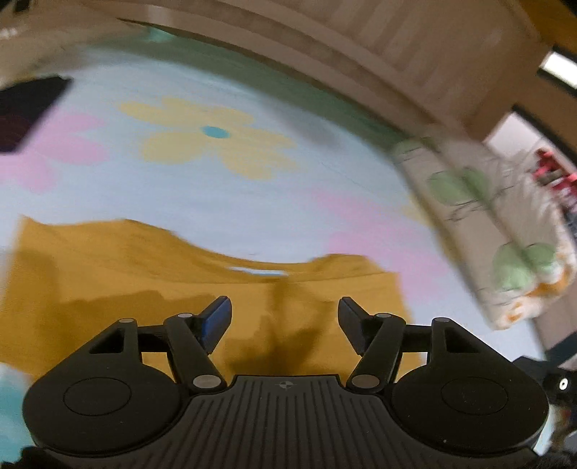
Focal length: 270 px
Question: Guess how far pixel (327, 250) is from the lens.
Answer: approximately 35.4 centimeters

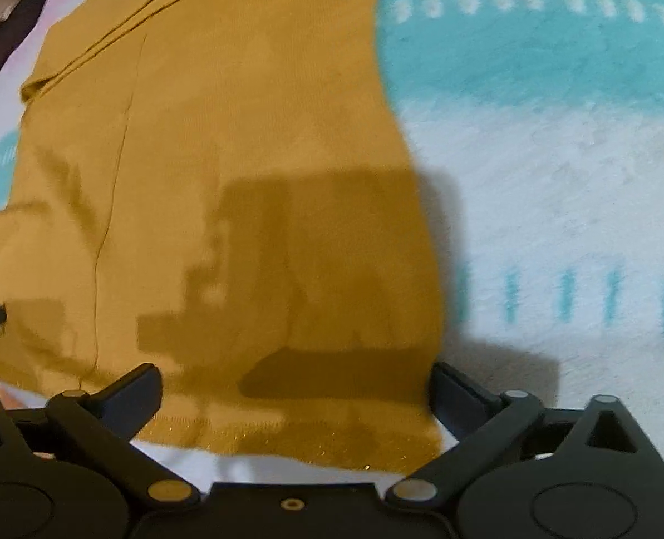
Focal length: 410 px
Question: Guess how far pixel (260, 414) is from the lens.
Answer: approximately 16.3 centimeters

